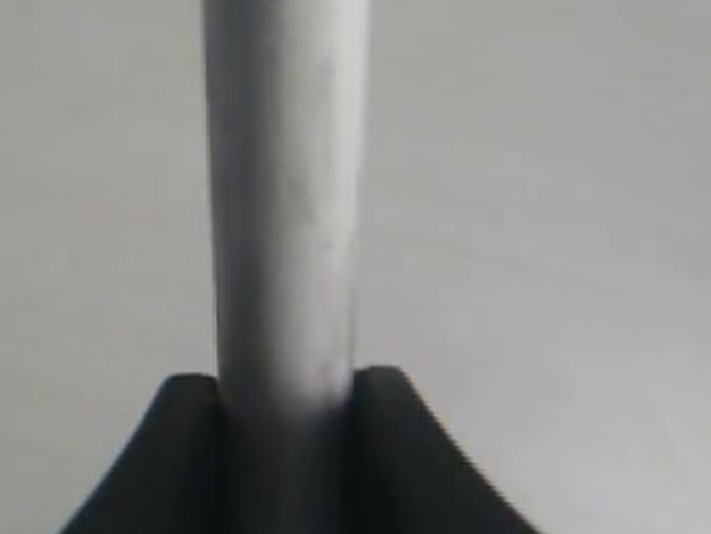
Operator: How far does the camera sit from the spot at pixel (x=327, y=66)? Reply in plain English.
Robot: Its depth is about 8.4 centimeters.
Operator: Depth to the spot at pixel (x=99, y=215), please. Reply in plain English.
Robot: I'd estimate 31.7 centimeters.
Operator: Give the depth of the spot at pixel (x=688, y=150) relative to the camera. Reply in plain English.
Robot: Around 41.3 centimeters.
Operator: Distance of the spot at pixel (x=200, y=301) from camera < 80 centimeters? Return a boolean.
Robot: True
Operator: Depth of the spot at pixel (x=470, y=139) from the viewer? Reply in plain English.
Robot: The spot at pixel (x=470, y=139) sits about 37.4 centimeters away.
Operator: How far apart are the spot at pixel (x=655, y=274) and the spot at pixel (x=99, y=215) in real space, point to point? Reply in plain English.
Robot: roughly 20.8 centimeters
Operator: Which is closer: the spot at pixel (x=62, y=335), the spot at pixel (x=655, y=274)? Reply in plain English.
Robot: The spot at pixel (x=62, y=335) is nearer the lens.
